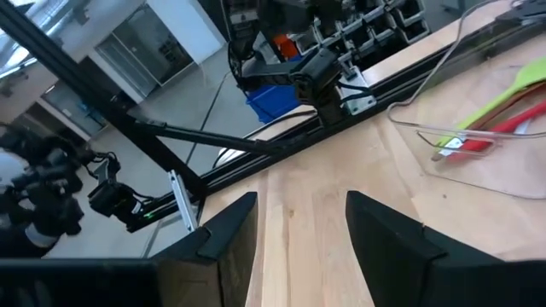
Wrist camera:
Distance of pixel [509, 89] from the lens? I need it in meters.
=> around 0.367 meters
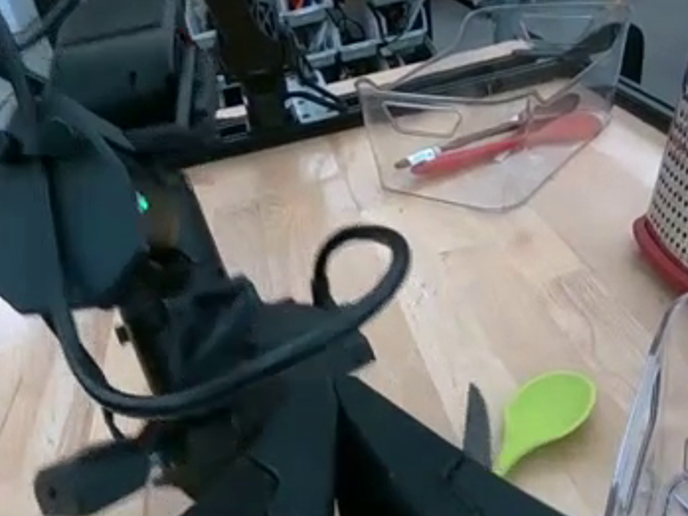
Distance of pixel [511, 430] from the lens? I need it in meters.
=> around 0.363 meters
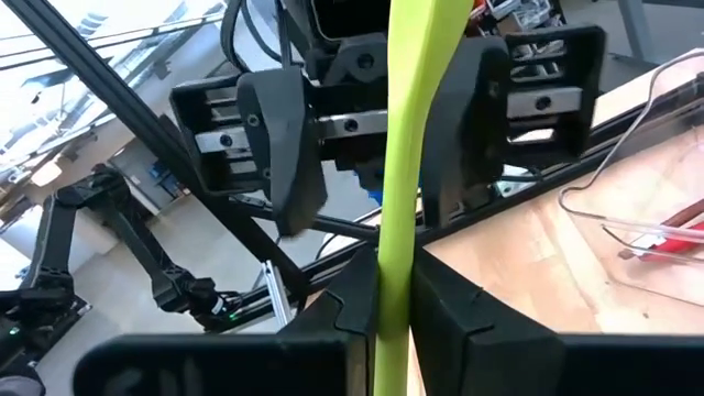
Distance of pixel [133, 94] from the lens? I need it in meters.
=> around 0.519 meters
